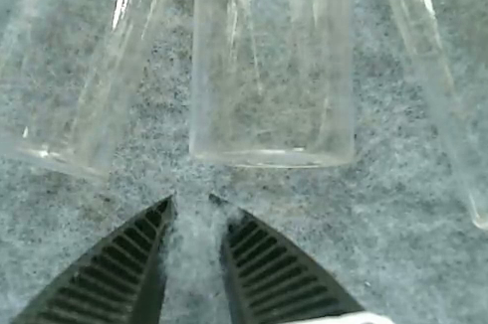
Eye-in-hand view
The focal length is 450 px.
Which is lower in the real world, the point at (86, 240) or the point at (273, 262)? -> the point at (86, 240)
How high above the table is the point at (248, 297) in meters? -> 0.041m
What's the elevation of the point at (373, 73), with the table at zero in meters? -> 0.000m
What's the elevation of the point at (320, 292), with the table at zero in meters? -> 0.042m
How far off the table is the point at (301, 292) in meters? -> 0.042m
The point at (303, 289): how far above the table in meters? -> 0.041m
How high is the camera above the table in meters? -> 0.135m
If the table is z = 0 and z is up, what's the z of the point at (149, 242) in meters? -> 0.024m
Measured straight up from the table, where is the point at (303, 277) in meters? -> 0.038m
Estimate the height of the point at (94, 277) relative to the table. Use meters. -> 0.037m
